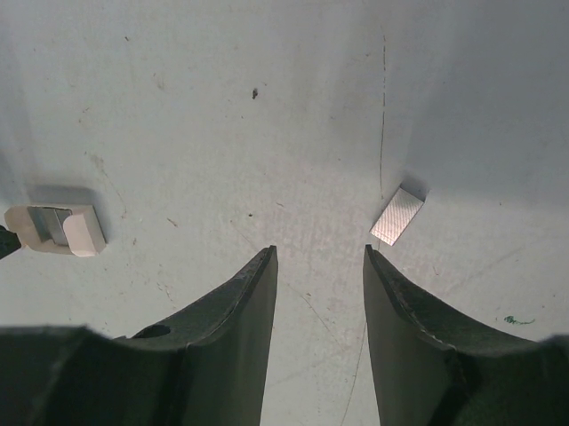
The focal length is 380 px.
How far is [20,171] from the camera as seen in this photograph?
267 mm

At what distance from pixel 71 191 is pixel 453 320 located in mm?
247

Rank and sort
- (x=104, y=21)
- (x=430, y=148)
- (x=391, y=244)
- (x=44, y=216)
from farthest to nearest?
(x=44, y=216)
(x=104, y=21)
(x=391, y=244)
(x=430, y=148)

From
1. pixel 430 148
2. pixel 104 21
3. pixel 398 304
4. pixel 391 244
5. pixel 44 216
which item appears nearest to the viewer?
pixel 398 304

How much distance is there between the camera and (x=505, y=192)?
0.146m

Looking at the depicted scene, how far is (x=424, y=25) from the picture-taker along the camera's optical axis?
135 millimetres

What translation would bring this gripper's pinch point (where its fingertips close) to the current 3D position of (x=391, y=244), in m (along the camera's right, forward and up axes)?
(0.036, 0.024, 0.002)

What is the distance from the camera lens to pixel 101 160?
23.2cm

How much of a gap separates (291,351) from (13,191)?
0.217m

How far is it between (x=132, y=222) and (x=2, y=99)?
0.349 feet

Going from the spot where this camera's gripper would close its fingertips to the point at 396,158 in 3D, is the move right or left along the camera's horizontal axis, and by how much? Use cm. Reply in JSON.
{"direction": "right", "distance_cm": 3.4}

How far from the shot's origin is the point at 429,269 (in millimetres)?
173

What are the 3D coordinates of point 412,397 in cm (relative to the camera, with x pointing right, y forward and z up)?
(2.3, 6.6, -3.3)

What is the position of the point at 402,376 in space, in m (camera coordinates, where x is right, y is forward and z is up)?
(0.023, 0.074, -0.032)

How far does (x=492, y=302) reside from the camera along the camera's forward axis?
0.166 meters

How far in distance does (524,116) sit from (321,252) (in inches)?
4.28

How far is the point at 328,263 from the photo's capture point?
195 millimetres

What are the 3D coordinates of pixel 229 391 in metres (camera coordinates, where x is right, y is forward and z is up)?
(-0.010, 0.072, -0.033)

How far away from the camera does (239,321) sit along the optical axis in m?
0.081

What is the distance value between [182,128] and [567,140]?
6.70 inches

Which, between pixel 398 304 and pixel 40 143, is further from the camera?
pixel 40 143

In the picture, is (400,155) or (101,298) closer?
(400,155)

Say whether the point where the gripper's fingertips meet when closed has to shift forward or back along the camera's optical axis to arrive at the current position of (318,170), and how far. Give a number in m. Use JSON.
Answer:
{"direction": "forward", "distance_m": 0.028}

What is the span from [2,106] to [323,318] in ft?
0.756

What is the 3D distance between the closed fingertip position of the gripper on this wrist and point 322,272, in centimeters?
5.3

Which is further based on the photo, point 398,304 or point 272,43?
point 272,43

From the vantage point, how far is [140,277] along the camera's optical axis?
0.860 ft
